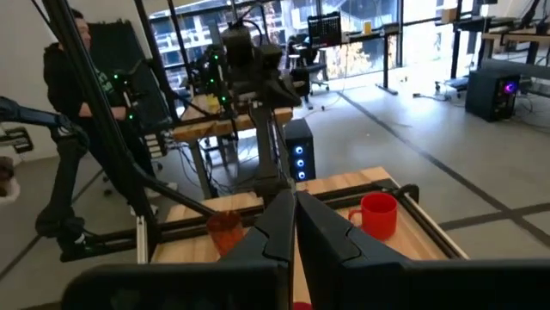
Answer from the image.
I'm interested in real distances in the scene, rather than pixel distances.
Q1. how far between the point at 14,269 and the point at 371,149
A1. Around 10.8 ft, point to point.

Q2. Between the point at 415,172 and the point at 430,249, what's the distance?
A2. About 6.8 ft apart.

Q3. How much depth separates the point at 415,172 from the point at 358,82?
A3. Around 8.4 ft deeper.

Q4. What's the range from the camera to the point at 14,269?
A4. Approximately 6.9 ft.

